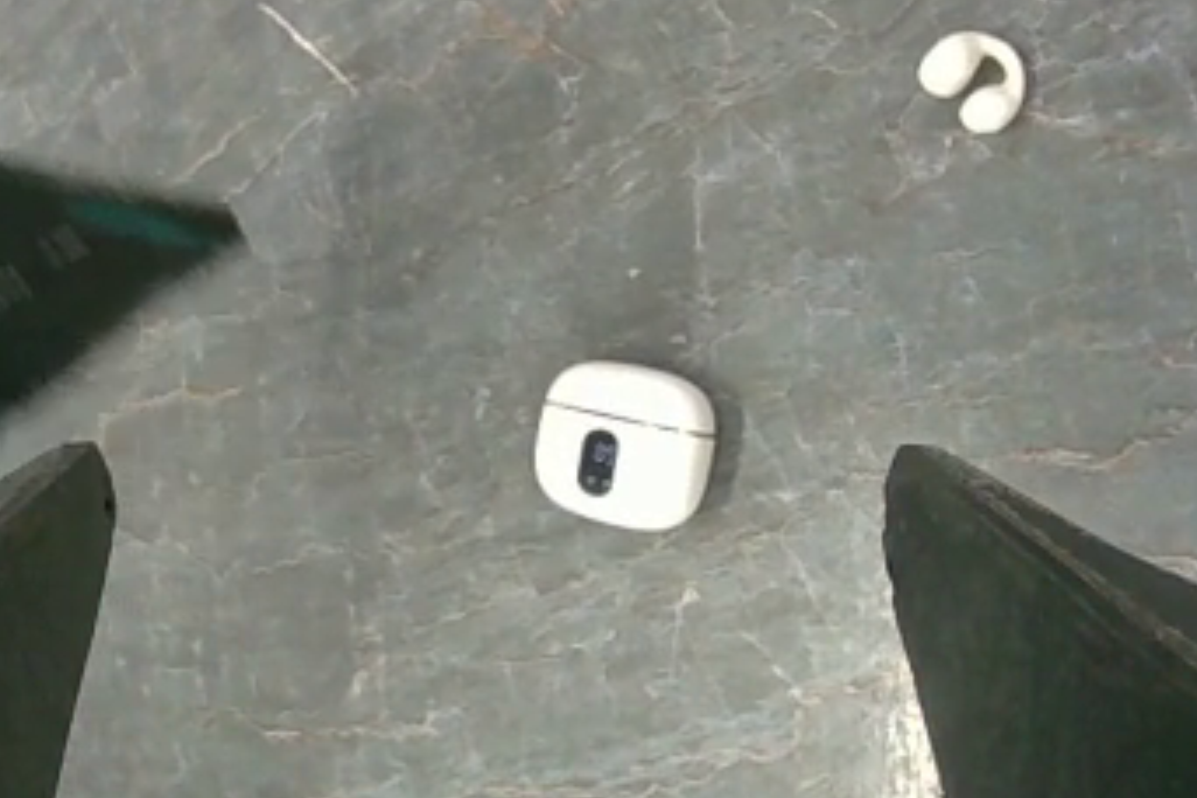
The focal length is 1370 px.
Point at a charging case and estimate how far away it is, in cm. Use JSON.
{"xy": [624, 446], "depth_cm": 38.1}
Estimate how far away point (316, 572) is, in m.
0.47
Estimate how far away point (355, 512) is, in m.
0.47
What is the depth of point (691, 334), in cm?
40.1
